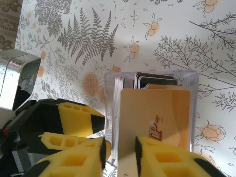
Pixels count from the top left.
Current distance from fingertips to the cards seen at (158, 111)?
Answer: about 3.4 cm
